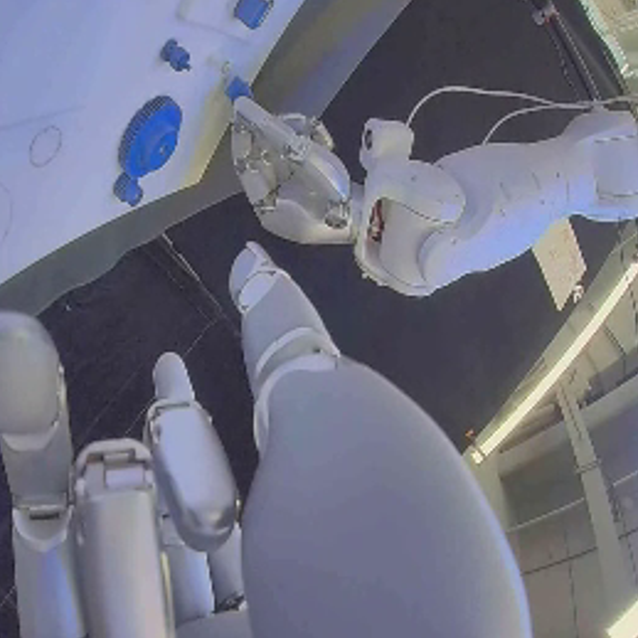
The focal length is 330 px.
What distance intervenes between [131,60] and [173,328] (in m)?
0.721

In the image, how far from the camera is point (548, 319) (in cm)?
111.8

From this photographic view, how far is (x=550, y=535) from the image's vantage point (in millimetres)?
2217

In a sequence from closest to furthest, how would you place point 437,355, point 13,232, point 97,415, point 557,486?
1. point 13,232
2. point 97,415
3. point 437,355
4. point 557,486

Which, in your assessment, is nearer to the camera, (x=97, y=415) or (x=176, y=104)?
(x=176, y=104)

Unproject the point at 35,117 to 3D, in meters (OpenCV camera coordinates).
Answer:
(-0.145, -0.098, 0.129)

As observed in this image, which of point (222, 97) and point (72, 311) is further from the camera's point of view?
point (72, 311)

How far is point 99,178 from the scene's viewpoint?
0.734ft

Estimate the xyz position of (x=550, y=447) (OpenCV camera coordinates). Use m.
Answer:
(2.024, 0.760, 2.406)

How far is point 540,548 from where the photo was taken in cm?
221.8

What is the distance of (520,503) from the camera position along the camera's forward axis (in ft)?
7.682

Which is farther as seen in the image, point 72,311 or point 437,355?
point 437,355

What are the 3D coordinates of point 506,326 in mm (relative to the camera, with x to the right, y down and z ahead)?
(669, -5, 1105)

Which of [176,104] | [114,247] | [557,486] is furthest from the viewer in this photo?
[557,486]

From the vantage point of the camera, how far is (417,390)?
108.7 centimetres

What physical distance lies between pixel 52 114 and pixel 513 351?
130.6 centimetres

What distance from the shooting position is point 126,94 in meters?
0.193

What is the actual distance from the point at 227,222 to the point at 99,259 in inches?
28.03

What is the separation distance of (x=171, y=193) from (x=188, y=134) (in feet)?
0.257

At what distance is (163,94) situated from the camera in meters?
0.232

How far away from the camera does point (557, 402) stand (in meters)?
2.471

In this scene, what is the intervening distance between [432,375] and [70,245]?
1.064 metres

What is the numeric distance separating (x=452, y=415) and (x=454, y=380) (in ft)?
0.326
